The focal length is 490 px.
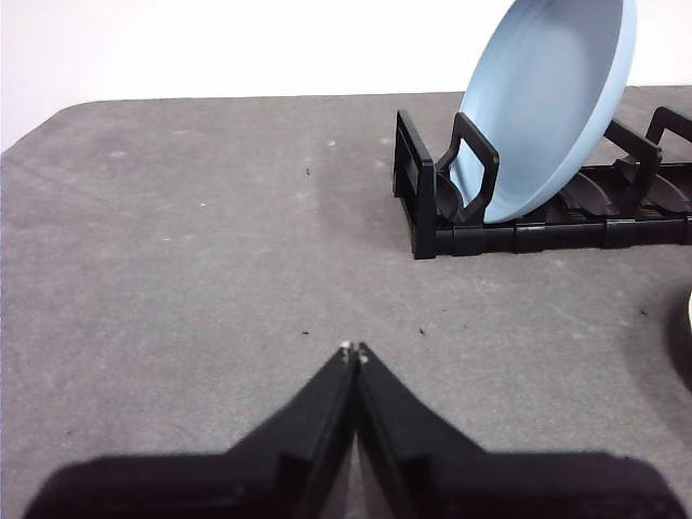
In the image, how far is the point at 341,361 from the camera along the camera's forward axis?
0.381ft

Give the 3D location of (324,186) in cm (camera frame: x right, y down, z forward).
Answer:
(-2.8, -7.1, 46.9)

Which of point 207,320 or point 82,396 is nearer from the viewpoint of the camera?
point 82,396

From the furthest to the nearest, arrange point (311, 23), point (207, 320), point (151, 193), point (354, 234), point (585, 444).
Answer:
point (311, 23) → point (151, 193) → point (354, 234) → point (207, 320) → point (585, 444)

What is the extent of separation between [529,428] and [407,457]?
198 mm

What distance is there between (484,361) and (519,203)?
0.12m

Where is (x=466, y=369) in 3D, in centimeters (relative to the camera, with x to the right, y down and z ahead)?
(6.3, 6.2, 27.7)

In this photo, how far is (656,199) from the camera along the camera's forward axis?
40.3 centimetres

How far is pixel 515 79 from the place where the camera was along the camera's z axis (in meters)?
0.41

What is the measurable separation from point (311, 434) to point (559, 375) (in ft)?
0.75

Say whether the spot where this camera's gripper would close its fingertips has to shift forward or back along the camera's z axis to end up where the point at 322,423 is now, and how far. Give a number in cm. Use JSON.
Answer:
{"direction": "back", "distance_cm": 4.5}

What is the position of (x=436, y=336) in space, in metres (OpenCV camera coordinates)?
(0.050, 0.047, 0.299)

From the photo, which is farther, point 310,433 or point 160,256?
point 160,256

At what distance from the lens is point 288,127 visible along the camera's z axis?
0.60 m

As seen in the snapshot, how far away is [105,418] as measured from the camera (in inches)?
9.83

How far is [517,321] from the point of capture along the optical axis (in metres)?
0.31

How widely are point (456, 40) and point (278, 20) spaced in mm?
253

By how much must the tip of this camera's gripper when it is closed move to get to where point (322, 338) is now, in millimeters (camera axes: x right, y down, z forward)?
(-19, 21, 164)

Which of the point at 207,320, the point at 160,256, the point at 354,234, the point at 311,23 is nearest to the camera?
the point at 207,320

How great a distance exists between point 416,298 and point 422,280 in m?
0.02

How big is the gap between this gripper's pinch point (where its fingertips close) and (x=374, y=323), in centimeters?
17.7

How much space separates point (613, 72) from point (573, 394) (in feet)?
0.58

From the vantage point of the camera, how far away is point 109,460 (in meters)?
0.06

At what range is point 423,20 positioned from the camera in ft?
2.25

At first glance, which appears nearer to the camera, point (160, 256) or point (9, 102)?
point (160, 256)

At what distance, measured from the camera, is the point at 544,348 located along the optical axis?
29.0 centimetres

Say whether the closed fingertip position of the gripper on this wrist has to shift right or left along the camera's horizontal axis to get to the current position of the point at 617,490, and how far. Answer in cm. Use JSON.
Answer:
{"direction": "right", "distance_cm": 2.8}
